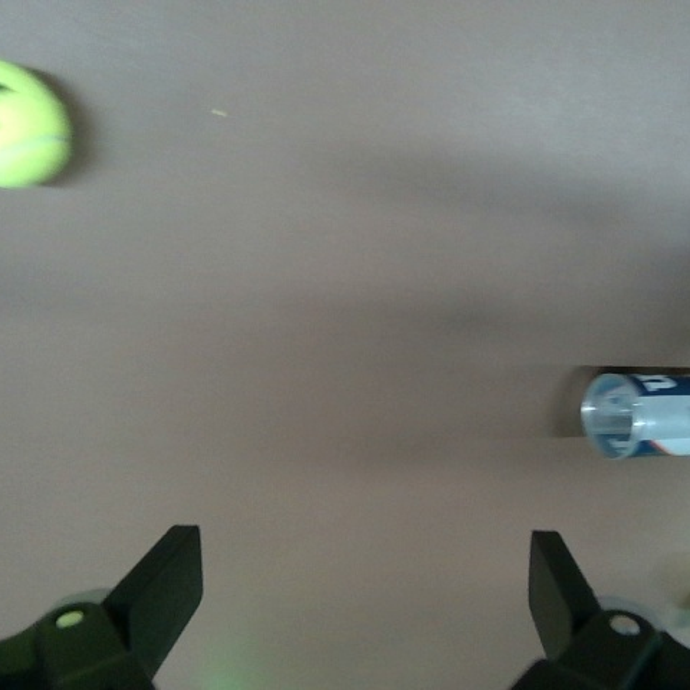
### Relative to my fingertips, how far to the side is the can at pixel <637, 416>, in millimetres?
209 millimetres to the right.

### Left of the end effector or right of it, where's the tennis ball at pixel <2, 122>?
Left.

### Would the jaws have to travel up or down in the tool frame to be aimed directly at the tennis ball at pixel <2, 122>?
Up.

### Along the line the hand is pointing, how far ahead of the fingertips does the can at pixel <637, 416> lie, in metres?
About 0.304 metres.

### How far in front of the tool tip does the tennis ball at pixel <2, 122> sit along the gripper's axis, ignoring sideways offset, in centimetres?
About 14.3 centimetres.

